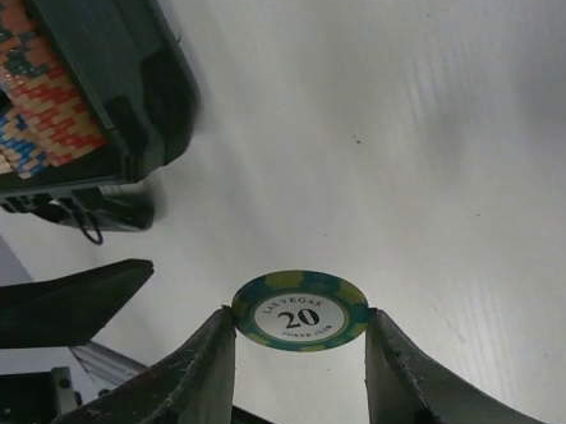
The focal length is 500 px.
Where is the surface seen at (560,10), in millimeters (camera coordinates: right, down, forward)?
(77, -56, 138)

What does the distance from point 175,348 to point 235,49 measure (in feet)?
1.134

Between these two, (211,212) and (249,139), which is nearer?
(249,139)

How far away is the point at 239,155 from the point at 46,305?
4.59 inches

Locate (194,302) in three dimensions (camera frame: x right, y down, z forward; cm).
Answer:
(-7.0, 7.2, 40.1)

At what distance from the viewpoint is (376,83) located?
0.620ft

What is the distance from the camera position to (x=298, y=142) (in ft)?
0.761

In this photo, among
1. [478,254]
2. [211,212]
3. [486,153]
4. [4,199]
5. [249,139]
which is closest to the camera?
[486,153]

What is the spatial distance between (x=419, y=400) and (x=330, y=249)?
18.1cm

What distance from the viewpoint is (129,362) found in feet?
2.065

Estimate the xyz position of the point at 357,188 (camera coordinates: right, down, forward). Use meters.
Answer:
(0.033, -0.010, 0.223)

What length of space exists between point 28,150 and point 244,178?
111 millimetres

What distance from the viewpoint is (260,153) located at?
9.99 inches

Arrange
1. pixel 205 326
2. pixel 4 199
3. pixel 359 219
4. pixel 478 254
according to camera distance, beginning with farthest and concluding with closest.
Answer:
pixel 4 199 > pixel 359 219 > pixel 478 254 > pixel 205 326

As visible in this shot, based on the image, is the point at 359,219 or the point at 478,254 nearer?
the point at 478,254

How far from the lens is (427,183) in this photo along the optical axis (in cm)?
19.8

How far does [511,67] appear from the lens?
154 mm

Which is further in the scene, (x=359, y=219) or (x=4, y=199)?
(x=4, y=199)

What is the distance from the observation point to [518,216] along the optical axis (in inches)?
7.04

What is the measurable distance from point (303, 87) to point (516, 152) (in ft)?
0.295

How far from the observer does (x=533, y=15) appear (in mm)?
143

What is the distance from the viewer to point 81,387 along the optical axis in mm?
808

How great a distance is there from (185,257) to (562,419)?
10.19 inches
